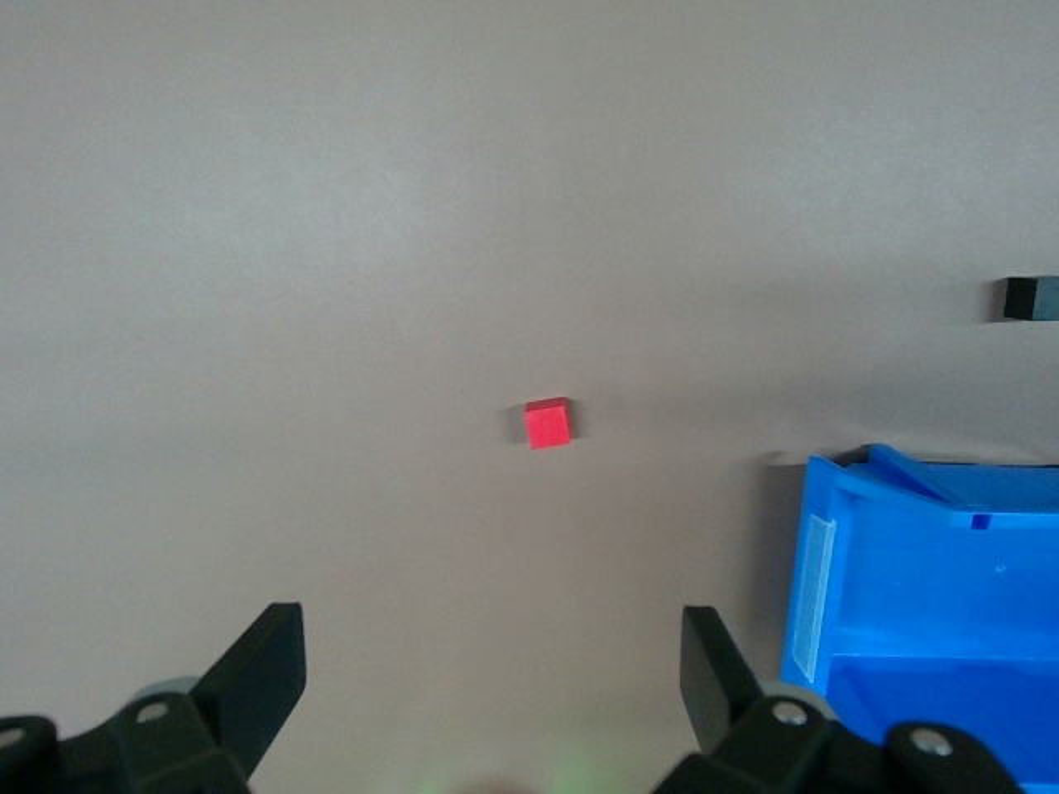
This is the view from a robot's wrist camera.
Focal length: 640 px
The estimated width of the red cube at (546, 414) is 3.8 cm.
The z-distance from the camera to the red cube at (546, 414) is 56.9 cm.
